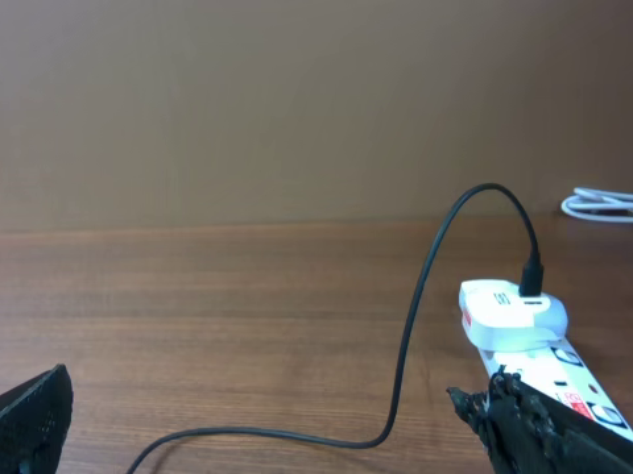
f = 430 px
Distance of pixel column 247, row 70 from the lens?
54.8cm

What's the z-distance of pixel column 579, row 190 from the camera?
61.4cm

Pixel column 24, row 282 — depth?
51.0cm

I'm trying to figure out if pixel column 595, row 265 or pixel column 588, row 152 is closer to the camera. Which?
pixel column 595, row 265

